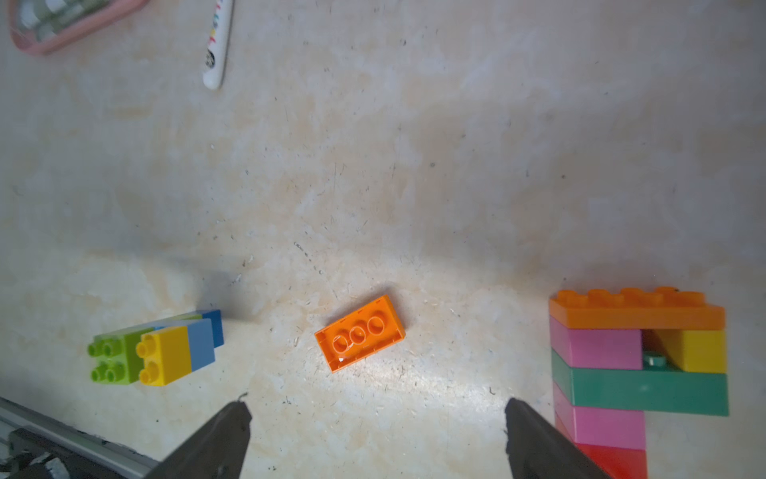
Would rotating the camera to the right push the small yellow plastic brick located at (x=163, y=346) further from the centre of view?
yes
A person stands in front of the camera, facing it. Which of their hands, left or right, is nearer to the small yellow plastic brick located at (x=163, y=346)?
right
